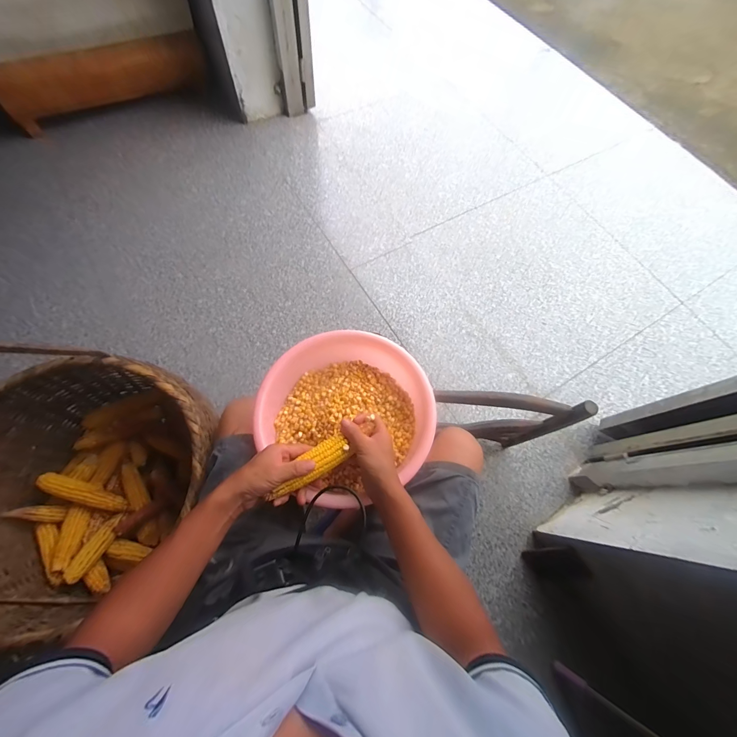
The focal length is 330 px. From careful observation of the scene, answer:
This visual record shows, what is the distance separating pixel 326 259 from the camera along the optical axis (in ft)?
4.12

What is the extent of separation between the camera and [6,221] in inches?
46.80

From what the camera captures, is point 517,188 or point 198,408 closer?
point 198,408

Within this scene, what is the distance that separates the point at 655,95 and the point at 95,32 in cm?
267.7

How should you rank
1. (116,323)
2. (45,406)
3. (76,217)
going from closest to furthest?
(45,406)
(116,323)
(76,217)

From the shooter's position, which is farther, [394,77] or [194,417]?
[394,77]

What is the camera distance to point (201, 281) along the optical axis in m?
1.19

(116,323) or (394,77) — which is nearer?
(116,323)

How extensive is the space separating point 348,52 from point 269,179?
3.117 feet

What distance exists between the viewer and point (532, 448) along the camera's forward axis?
102.2cm

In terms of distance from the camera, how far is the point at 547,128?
5.177ft

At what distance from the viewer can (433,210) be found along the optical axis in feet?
4.52

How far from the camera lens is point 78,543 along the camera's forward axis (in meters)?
0.74

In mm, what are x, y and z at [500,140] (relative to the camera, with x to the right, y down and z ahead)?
(611, -1053, 1530)

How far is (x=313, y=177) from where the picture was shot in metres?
1.40

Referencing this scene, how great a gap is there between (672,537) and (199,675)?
728 millimetres

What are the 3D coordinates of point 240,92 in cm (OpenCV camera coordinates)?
(-53.4, -115.2, 138.1)

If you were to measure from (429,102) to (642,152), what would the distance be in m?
1.01

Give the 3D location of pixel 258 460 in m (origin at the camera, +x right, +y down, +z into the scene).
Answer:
(-0.162, 0.135, 0.486)

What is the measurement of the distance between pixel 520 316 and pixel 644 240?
26.24 inches

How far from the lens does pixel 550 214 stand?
4.563ft

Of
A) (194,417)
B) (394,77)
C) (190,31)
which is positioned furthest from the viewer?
(394,77)

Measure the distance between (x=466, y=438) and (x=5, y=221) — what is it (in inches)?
67.96
